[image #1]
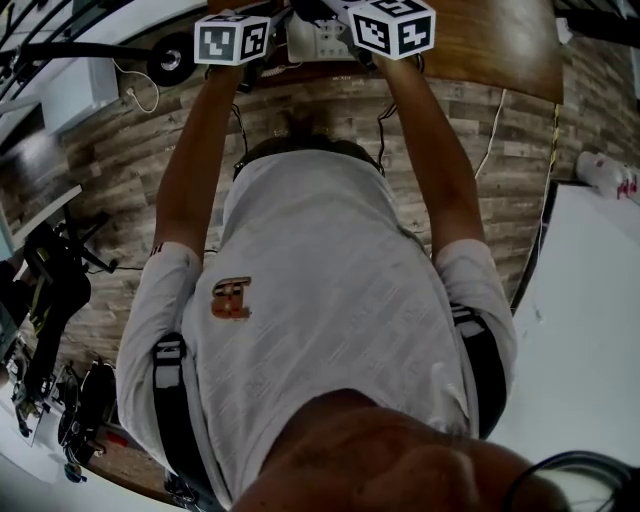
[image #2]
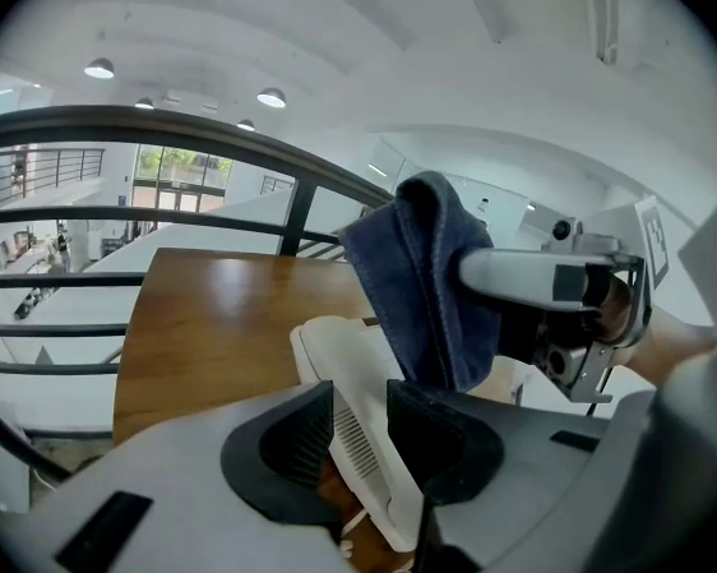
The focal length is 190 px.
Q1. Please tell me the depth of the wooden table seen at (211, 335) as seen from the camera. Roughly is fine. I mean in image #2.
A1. 209 mm.

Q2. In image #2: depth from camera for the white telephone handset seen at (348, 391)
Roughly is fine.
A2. 132 mm.

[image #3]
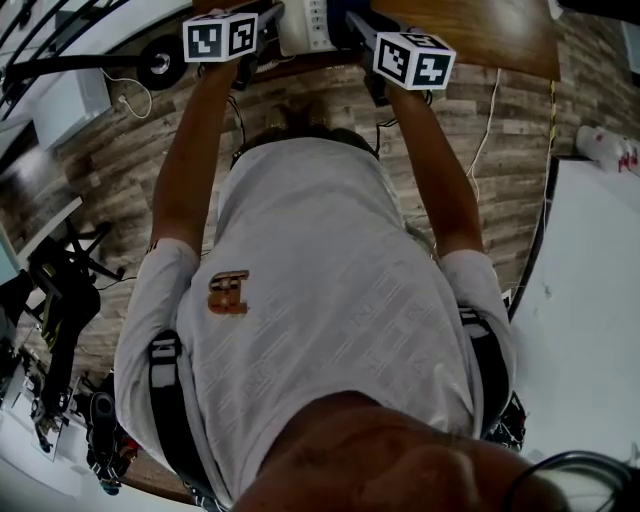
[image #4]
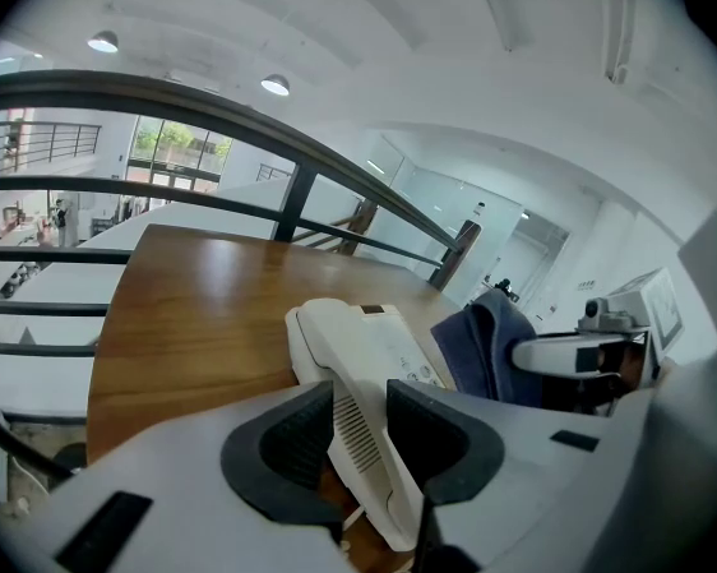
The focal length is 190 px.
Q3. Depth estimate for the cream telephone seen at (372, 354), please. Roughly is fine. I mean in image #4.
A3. 144 mm.

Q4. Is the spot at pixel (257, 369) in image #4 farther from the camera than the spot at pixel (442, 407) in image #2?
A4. Yes.

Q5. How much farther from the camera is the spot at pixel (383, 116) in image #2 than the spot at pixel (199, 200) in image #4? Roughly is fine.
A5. 2472 mm.

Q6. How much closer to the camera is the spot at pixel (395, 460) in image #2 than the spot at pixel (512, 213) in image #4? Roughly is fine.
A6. 3377 mm.

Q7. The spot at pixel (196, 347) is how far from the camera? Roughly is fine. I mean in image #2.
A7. 186 mm.

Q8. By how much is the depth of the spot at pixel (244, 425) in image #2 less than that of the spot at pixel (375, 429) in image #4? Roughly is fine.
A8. 55 mm.

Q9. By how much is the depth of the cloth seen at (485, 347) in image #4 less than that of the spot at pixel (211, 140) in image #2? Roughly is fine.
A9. 181 mm.

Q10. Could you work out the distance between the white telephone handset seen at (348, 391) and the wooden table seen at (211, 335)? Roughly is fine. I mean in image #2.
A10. 200 mm.

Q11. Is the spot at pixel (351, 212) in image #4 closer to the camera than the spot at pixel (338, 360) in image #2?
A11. No.

